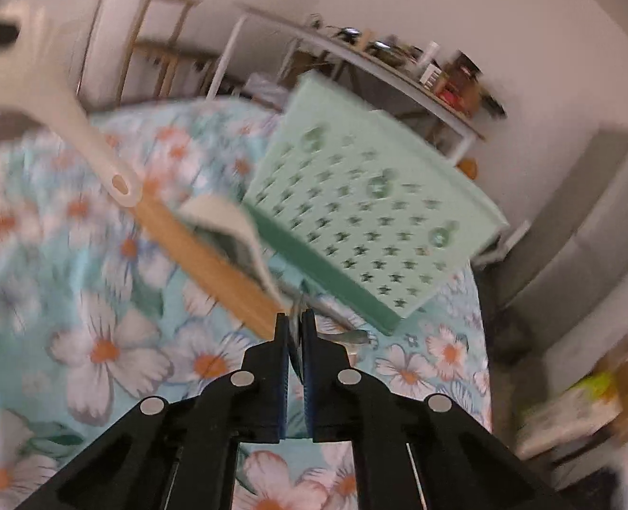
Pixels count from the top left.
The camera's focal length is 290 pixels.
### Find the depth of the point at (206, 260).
Roughly 20.5 cm.

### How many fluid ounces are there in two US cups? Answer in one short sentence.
Two US cups hold 16 US fluid ounces.

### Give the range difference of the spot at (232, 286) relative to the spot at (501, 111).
Roughly -134.6 cm.

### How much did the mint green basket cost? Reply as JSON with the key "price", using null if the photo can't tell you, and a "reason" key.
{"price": null, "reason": "The photo doesn't show what the basket cost."}

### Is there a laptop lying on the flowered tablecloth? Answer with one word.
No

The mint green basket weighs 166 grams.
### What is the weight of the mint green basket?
The mint green basket weighs 166 grams.

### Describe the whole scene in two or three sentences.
A dark two-fingered gripper reaches over a table covered with a light blue floral cloth, where a mint green basket with holes in its side sits near some utensils. A pale slotted utensil with a wooden-colored length is at the left. In the background there are a wooden chair and another table with assorted items on it.

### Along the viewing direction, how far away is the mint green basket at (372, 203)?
Roughly 22.0 cm.

